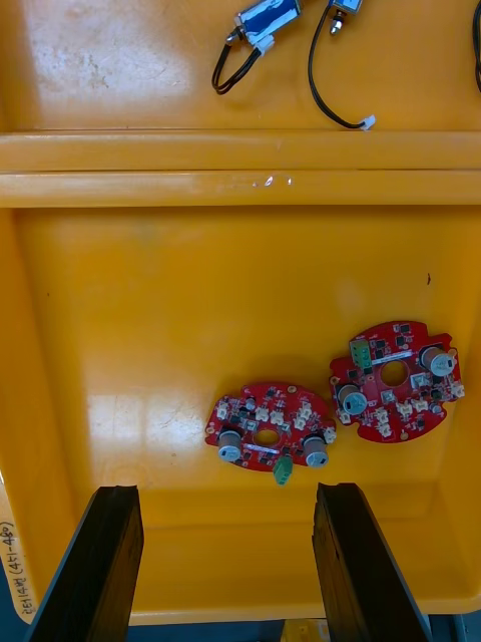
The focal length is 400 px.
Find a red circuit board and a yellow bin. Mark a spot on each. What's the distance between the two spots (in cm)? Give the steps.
Red circuit board: at (418, 399), depth ≈ 27.7 cm
Yellow bin: at (144, 246), depth ≈ 24.5 cm
Difference across the image ≈ 21.3 cm
Depth difference = 27.7 − 24.5 = 3.2 cm
Straight-line distance = √(difference across the image² + depth difference²) = √(21.3² + 3.2²) = 21.5 cm
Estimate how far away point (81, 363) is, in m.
0.274
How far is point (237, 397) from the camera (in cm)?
27.4
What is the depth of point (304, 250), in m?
0.249
